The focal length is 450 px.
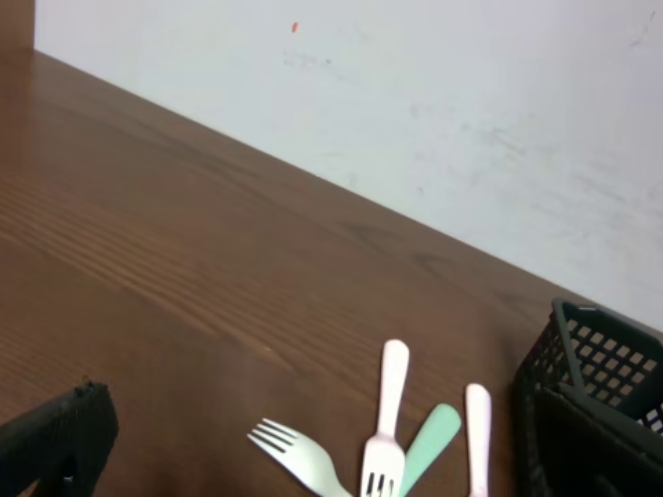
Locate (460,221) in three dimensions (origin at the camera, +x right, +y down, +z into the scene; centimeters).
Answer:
(17.3, -3.6, 60.7)

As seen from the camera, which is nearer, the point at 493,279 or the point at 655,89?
the point at 655,89

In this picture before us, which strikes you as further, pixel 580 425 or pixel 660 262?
pixel 660 262

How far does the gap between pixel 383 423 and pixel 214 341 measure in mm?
136

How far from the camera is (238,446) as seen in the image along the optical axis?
26.8cm

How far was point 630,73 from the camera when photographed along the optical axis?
0.478 metres

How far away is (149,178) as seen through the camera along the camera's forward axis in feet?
1.544

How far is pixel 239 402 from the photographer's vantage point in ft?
0.962

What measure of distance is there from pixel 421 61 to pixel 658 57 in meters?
0.238

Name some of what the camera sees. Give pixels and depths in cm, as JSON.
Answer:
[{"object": "white wall", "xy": [455, 97], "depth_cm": 53.0}, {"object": "mint handle", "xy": [434, 445], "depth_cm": 32.5}, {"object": "white fork", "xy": [314, 460], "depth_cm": 27.8}]

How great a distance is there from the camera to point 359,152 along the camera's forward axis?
0.593 m

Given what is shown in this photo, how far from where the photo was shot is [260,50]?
1.831ft

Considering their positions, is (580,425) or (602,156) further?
(602,156)

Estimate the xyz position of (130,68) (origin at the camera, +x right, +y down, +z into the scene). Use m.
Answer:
(-0.279, -0.250, 0.612)

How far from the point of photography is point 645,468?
2.52 inches

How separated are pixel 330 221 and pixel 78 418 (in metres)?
0.466

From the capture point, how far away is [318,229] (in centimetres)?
51.5

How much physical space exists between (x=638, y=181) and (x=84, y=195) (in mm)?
599
